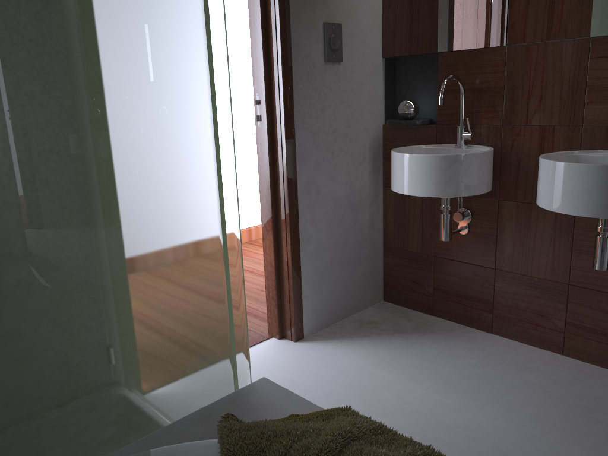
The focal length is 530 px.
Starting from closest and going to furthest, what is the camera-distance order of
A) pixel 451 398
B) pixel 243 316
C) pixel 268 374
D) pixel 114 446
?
1. pixel 114 446
2. pixel 243 316
3. pixel 451 398
4. pixel 268 374

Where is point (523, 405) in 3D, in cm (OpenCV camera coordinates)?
(78, 64, 188)

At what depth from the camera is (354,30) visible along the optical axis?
95.0 inches

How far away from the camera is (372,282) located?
9.16 feet

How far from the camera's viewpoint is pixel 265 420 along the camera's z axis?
1100 mm

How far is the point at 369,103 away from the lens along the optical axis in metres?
2.56

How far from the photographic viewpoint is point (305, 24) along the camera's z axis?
2202 mm

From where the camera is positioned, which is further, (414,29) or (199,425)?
(414,29)

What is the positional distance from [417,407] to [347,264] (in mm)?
883

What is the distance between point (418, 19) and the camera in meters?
2.40

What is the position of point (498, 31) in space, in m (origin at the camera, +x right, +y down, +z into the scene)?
(0.79, -0.80, 2.14)

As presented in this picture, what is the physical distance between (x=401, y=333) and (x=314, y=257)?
0.55 m

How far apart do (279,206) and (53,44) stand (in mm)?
1519

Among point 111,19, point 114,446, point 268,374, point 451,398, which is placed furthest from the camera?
point 268,374

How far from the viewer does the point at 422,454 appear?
0.92 m

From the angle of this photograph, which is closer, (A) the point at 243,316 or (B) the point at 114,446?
(B) the point at 114,446

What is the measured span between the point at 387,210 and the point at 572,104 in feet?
3.34

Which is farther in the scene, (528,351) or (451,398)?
(528,351)

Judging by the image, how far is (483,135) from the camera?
2.28 metres

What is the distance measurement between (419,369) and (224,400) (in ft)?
3.91

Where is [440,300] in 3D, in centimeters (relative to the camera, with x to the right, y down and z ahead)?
(68, 36, 262)

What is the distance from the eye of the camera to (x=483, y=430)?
1755 mm

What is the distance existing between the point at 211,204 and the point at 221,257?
12 centimetres
